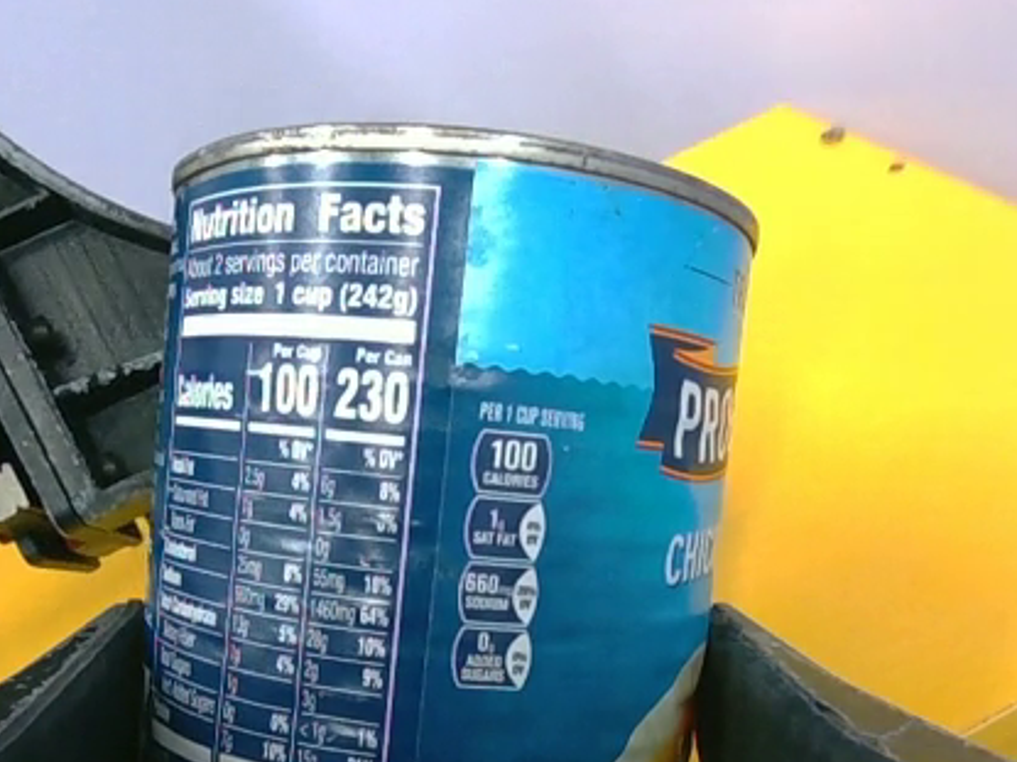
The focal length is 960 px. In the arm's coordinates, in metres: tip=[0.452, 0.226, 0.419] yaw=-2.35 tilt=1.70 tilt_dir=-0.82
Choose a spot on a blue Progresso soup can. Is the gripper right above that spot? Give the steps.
Blue Progresso soup can: at (447, 407)
Spot straight below the gripper: (426, 630)
Error right in the picture ≈ 0.017 m
Error up in the picture ≈ -0.017 m, after correcting for the viewing angle (in raw pixels, the point is above the landing spot)
Picture right, in the arm's axes = (cos(yaw), sin(yaw)) = (cos(-2.35), sin(-2.35)) = (-0.703, -0.711)
Picture up, in the arm's axes = (-sin(yaw), cos(yaw)) = (0.711, -0.703)
Move = error right * picture right + error up * picture up = 0.017 * (-0.703, -0.711) + (-0.017) * (0.711, -0.703) = (-0.024, 0.000) m
Goal = tip + move = (0.452, 0.226) + (-0.024, 0.000) = (0.428, 0.226) m
Distance to move = sqrt((-0.024)^2 + 0.000^2) = 0.024 m
Lined up (within 0.02 m)? 0.024 >= 0.02, so no
